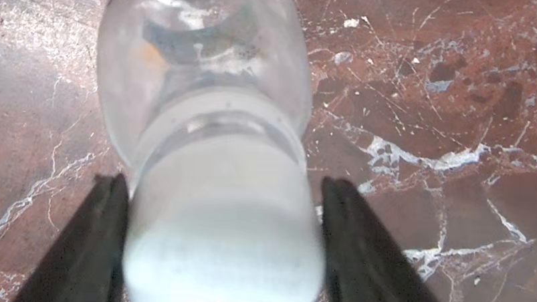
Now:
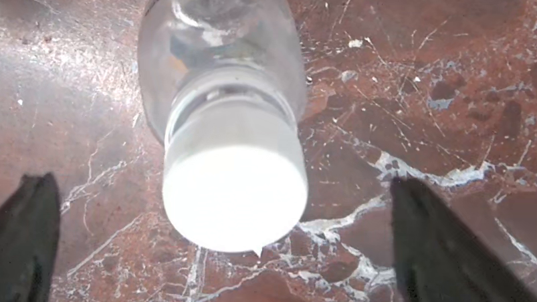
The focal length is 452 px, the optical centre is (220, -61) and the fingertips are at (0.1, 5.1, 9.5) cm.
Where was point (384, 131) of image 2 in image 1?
[378, 115]
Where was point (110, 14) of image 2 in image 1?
out of view
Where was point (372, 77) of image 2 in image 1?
[368, 59]
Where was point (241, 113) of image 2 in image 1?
[232, 150]
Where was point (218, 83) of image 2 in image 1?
[203, 111]
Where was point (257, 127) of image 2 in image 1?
[251, 168]
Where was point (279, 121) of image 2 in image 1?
[278, 154]
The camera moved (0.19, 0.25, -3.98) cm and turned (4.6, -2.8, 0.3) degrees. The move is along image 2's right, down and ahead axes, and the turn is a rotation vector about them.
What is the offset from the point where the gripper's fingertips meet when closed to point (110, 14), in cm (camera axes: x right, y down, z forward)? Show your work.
In image 1: out of view, so can't triangulate
Depth by eye ≈ 28.7 cm
Right of the camera ≈ -7.0 cm
Down from the camera ≈ 4.4 cm
Offset = (right, down, depth) − fingertips = (-7.0, 4.4, 28.7) − (0.1, 5.1, 9.5) = (-7.1, -0.7, 19.2) cm
Would closing now pinch that exact spot? no
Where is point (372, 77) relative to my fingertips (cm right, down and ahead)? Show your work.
In image 1: (368, 59)
Lens distortion: small
With the camera's turn undone = (368, 59) rotated by (-4.6, 2.8, -0.3) degrees = (398, 100)
Parallax in x = 398 − 372 = 26 px
Pixels from centre = 398 − 220 = 178 px
Depth = (focal length × move right − pixels from centre × move ahead) / parallax = (452 × 0.19 − 178 × (-3.98)) / 26 = (85.88 − (-708.44)) / 26 = 794.32 / 26 = 30.6 cm
Right of the camera ≈ 10.3 cm
Down from the camera ≈ 8.7 cm
Offset = (right, down, depth) − fingertips = (10.3, 8.7, 30.6) − (0.1, 5.1, 9.5) = (10.2, 3.6, 21.1) cm
Would closing now pinch that exact spot? no
